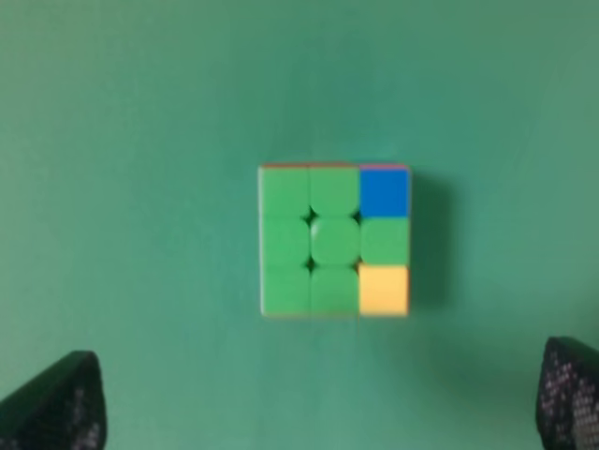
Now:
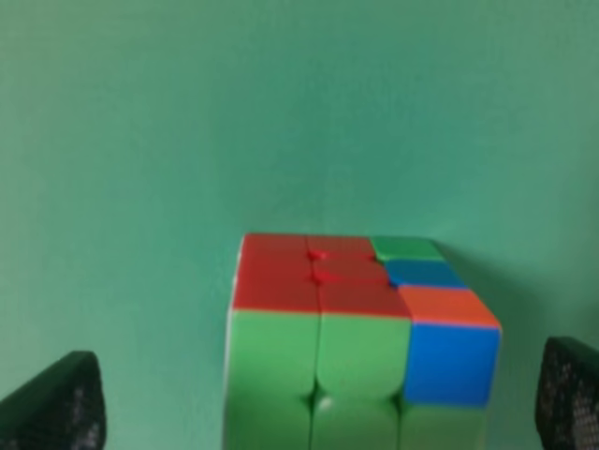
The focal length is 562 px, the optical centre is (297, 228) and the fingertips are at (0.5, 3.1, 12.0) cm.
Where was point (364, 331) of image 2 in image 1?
[334, 176]
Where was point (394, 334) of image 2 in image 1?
[350, 177]
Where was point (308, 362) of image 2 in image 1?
[305, 196]
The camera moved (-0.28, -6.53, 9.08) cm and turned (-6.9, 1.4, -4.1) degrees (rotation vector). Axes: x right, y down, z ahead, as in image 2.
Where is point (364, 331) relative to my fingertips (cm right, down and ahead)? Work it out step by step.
In image 1: (334, 176)
Lens distortion: small
Corrected for the turn = (334, 176) rotated by (6.9, -1.4, 4.1) degrees = (327, 109)
Shift in y = 109 - 331 = -222 px
Pixels from centre = 109 - 228 = -119 px
Depth = (focal length * move down - pixels from centre * move ahead) / shift = (562 * (-6.53) - (-119) * 9.08) / (-222) = (-3669.86 - (-1080.52)) / (-222) = -2589.34 / (-222) = 11.7 cm
Right of the camera = (x - centre x) * depth / focal length = (364 - 297) * 11.7 / 562 = 1.4 cm
Down from the camera = (y - centre y) * depth / focal length = (331 - 228) * 11.7 / 562 = 2.1 cm
Offset = (right, down, depth) - fingertips = (1.4, 2.1, 11.7) - (0.5, 3.1, 12.0) = (0.9, -1.0, -0.3) cm
Is that point where the fingertips would close? yes
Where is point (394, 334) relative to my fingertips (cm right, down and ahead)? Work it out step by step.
In image 1: (350, 177)
Lens distortion: small
Corrected for the turn = (350, 177) rotated by (6.9, -1.4, 4.1) degrees = (343, 111)
Shift in y = 111 - 334 = -223 px
Pixels from centre = 111 - 228 = -117 px
Depth = (focal length * move down - pixels from centre * move ahead) / shift = (562 * (-6.53) - (-117) * 9.08) / (-223) = (-3669.86 - (-1062.36)) / (-223) = -2607.5 / (-223) = 11.7 cm
Right of the camera = (x - centre x) * depth / focal length = (394 - 297) * 11.7 / 562 = 2.0 cm
Down from the camera = (y - centre y) * depth / focal length = (334 - 228) * 11.7 / 562 = 2.2 cm
Offset = (right, down, depth) - fingertips = (2.0, 2.2, 11.7) - (0.5, 3.1, 12.0) = (1.5, -0.9, -0.3) cm
Is that point where the fingertips would close? yes
